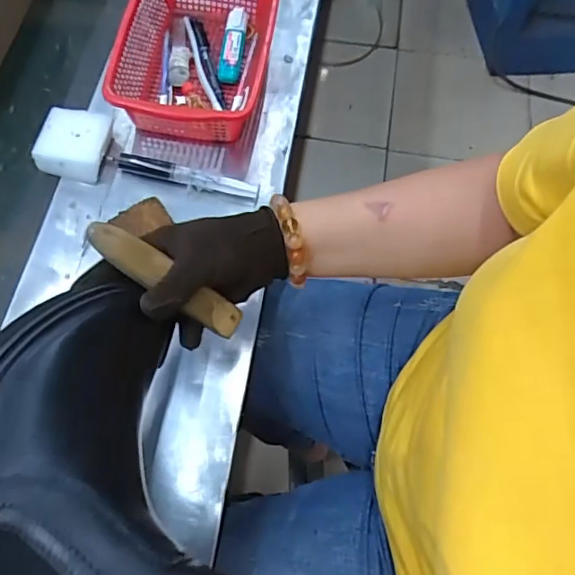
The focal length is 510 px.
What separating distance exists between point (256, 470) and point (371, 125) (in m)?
1.028

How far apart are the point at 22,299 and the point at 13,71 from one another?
0.316 metres

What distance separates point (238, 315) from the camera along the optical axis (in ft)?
1.284

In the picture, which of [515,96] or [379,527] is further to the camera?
[515,96]

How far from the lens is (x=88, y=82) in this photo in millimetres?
608

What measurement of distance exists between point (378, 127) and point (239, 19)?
39.75 inches

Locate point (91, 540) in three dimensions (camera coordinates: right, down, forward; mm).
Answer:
(-87, 111, 221)

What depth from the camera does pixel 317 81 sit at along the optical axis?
1.594 metres

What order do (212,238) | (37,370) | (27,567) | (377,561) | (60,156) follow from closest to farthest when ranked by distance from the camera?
(27,567)
(37,370)
(212,238)
(377,561)
(60,156)

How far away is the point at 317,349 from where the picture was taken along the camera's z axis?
0.494 metres

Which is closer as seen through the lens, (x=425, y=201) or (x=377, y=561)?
(x=425, y=201)

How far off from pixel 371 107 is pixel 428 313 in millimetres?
1219

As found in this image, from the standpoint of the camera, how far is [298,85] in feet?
1.899

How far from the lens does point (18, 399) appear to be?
0.251 m

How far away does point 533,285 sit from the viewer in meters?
0.240

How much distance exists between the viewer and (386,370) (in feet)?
1.562

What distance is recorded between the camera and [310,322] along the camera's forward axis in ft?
1.653

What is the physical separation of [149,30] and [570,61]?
148.5cm

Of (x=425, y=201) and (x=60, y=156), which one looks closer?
(x=425, y=201)

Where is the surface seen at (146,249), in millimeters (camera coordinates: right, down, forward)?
(-97, -26, 340)

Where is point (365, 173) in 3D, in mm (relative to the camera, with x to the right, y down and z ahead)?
(218, -329, 1491)

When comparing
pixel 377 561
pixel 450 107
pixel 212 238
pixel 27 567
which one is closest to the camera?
pixel 27 567

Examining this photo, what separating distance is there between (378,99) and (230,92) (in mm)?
1139
